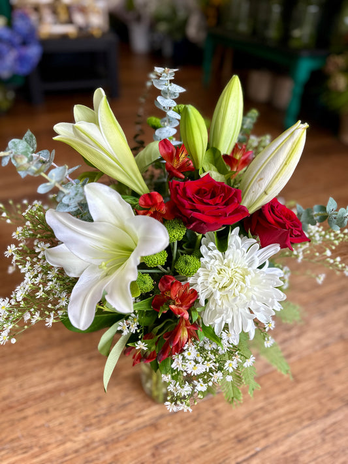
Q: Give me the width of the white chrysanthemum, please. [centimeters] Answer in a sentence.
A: That'd be about 11.5 cm.
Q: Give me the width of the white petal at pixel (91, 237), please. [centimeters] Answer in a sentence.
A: That'd be about 4.0 cm.
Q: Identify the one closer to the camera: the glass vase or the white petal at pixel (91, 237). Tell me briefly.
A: The white petal, it seems.
